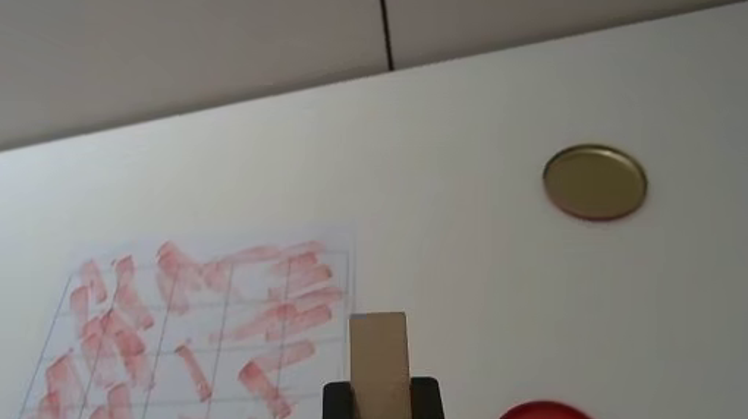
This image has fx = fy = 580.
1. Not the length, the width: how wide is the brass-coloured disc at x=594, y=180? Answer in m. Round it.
0.07 m.
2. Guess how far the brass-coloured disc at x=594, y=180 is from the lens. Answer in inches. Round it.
15 in.
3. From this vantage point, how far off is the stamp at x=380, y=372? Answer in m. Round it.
0.16 m.
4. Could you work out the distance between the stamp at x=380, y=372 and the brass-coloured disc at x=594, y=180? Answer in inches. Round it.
11 in.
